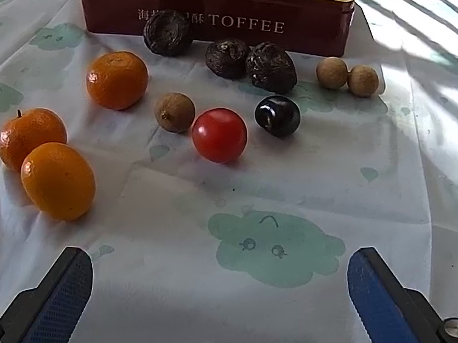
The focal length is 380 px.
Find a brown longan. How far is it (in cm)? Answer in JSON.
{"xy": [174, 112], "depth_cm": 21.7}
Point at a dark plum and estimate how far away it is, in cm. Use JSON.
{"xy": [277, 115], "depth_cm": 21.9}
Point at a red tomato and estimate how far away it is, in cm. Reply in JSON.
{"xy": [220, 135], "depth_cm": 20.0}
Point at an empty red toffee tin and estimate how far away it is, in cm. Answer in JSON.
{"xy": [216, 20], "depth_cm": 29.0}
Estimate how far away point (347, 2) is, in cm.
26.2
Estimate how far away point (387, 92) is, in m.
0.267
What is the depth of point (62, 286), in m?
0.092
